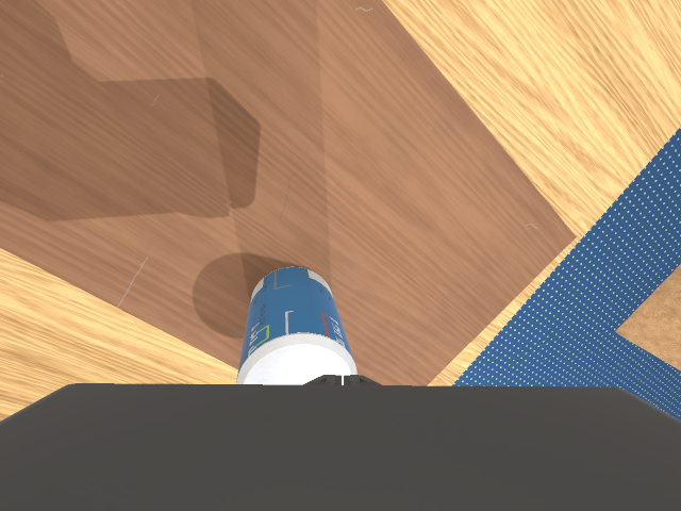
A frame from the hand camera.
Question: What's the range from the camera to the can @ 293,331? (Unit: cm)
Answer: 19cm

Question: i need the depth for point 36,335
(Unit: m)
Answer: 0.26m

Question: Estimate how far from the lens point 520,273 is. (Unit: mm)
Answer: 329mm

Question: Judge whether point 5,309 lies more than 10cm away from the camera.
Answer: yep

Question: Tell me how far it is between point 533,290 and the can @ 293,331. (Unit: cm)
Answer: 28cm

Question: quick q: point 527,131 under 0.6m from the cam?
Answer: yep

